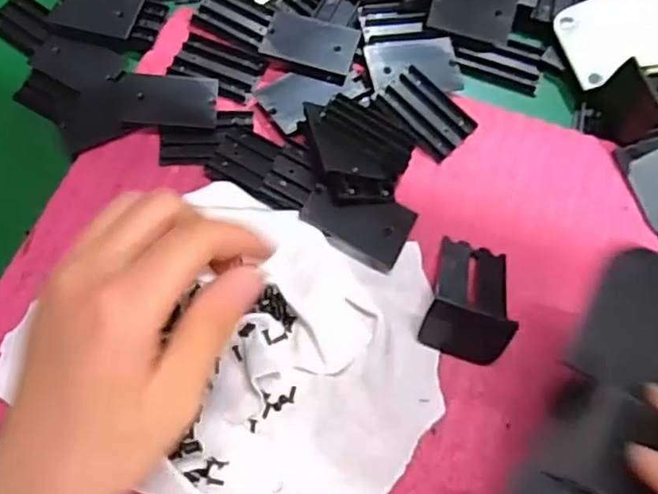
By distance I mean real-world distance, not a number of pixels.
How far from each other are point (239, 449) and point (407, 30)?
269mm

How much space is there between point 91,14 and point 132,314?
259 millimetres

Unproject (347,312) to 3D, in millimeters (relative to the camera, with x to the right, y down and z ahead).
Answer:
(8, 32, 327)

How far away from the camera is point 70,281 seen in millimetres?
212

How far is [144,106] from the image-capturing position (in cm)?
35.6

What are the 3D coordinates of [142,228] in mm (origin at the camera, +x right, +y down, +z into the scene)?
(-70, -7, 232)

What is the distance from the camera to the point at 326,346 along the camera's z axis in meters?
0.319

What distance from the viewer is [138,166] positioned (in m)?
0.352

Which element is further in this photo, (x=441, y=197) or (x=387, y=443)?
(x=441, y=197)

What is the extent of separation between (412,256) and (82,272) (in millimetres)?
187

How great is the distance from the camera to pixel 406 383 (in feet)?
1.067

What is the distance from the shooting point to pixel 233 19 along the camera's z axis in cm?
39.1

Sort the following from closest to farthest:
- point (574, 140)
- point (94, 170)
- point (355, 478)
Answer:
point (355, 478)
point (94, 170)
point (574, 140)

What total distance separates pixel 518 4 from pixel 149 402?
343 millimetres

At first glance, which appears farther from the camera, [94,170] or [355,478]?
[94,170]

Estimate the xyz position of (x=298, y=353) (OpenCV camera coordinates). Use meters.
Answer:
(-0.016, 0.052, 0.321)

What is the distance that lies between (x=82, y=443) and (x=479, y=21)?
1.113 ft

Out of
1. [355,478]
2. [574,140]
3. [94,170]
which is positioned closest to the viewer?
[355,478]

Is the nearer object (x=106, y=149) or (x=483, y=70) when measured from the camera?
(x=106, y=149)

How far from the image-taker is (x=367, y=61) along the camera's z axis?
15.27 inches

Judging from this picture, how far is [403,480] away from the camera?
1.018ft

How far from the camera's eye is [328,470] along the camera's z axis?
30.6 centimetres

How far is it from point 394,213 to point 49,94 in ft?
0.712
